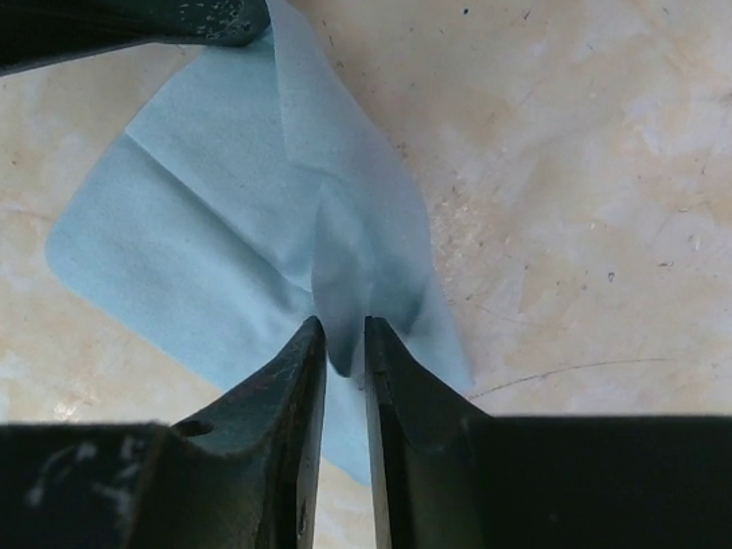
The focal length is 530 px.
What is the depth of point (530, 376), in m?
0.170
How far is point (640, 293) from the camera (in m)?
0.164
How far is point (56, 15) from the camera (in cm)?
9.7
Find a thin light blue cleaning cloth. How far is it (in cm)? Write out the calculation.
Location: (250, 208)
Edges: (194, 370), (392, 151)
Apparent size = √((392 - 194)² + (370 - 151)²) = 295 px
Physical size ≈ 9.0 cm
Depth = focal length × physical size / apparent size = 530 × 9.0 / 295 = 16.2 cm
